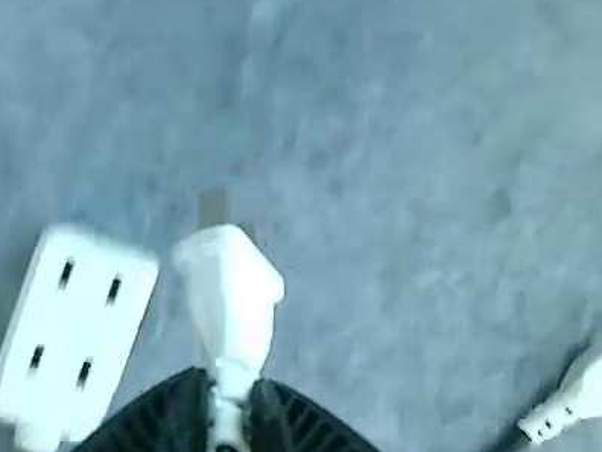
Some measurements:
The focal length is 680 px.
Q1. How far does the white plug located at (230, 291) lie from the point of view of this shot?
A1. Depth: 13.7 centimetres.

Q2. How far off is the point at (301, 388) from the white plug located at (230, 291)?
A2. roughly 6.8 centimetres

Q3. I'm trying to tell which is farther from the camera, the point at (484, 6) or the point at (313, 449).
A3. That's the point at (484, 6).

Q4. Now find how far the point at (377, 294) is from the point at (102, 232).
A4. approx 8.0 centimetres

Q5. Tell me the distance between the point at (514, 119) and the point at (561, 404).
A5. Best guess: 8.6 centimetres.

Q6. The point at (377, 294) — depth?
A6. About 20.0 centimetres.

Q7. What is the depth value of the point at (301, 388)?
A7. Maybe 19.5 centimetres.

